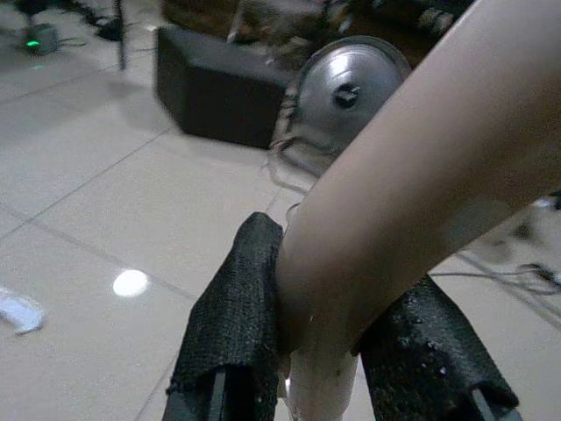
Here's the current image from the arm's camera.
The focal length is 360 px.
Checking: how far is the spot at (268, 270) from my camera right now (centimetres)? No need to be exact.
7 cm.
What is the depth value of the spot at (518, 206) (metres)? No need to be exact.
0.07 m.
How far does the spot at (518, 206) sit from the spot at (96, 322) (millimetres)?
866 mm.
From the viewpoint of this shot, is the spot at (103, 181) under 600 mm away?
No.
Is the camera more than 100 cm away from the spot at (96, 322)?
No.
